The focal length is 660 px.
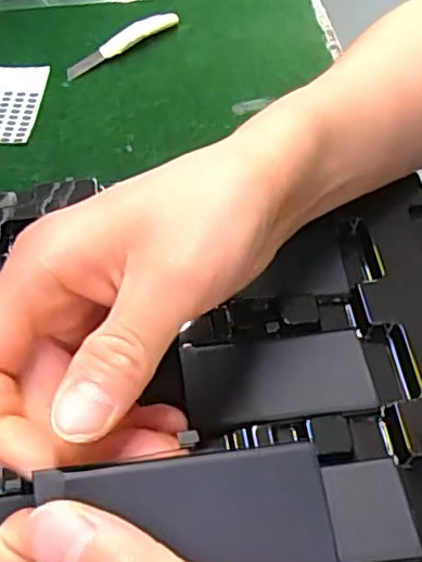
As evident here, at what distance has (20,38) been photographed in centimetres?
42.4

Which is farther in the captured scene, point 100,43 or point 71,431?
point 100,43

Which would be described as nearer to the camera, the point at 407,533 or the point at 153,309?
the point at 153,309

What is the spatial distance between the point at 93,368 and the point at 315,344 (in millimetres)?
134

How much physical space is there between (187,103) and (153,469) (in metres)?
0.272

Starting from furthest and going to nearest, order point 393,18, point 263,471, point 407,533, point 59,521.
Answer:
point 393,18
point 407,533
point 263,471
point 59,521

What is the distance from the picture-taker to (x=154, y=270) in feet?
0.631

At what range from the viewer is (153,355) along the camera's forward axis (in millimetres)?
188

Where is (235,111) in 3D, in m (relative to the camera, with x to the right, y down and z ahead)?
(0.015, -0.105, 0.402)

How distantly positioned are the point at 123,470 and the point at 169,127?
0.255 meters

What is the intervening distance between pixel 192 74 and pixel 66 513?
1.044ft

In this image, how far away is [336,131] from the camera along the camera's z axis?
262 millimetres

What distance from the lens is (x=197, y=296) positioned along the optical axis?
0.197 meters

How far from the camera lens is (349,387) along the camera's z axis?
11.14 inches

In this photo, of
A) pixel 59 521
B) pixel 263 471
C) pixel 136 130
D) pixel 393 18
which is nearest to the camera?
pixel 59 521

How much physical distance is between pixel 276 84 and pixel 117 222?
25.2cm

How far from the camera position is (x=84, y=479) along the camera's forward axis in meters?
0.178

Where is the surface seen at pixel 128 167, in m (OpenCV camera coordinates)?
(-0.048, -0.067, 0.378)

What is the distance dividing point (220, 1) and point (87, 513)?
1.261 feet

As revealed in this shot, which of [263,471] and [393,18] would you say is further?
[393,18]

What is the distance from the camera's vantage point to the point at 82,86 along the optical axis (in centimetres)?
40.7

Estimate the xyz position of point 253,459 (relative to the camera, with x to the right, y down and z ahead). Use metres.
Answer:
(0.011, 0.049, 0.189)

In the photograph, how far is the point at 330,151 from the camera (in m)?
0.262
